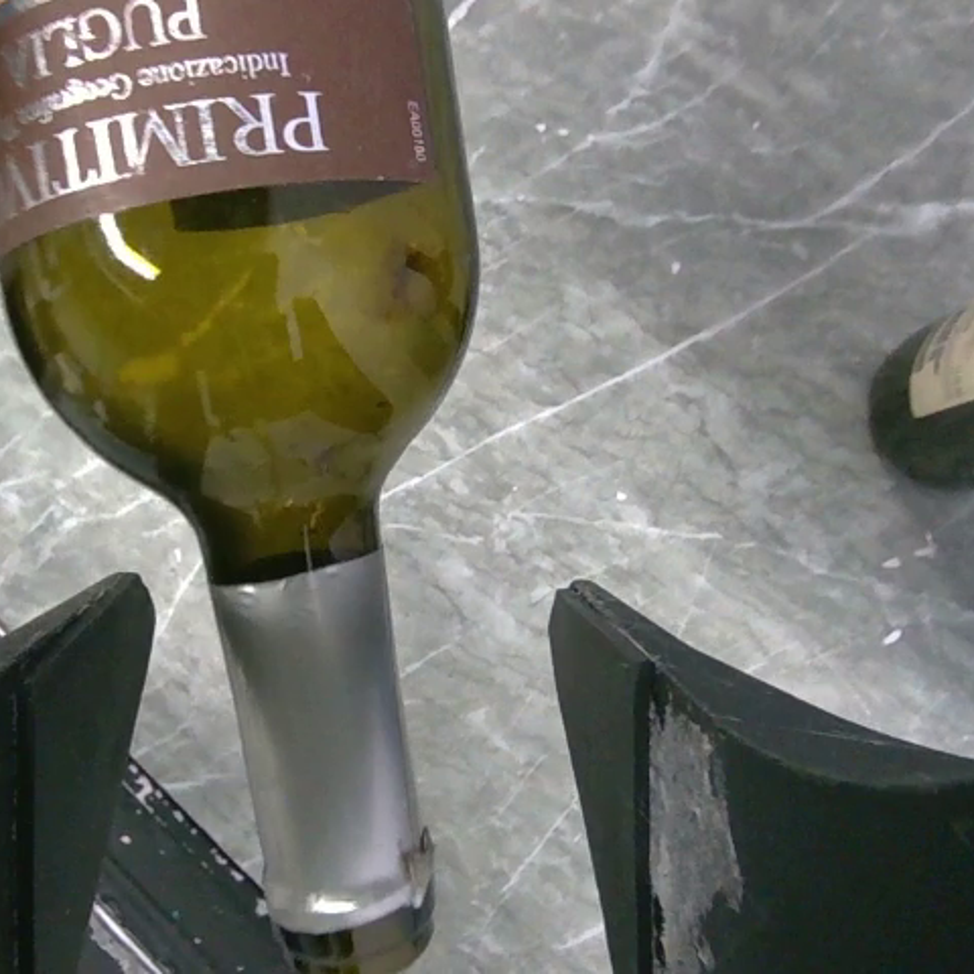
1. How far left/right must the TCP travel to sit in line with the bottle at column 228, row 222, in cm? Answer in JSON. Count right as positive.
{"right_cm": -1.4}
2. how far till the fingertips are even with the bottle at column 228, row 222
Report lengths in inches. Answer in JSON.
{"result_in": 0.6}
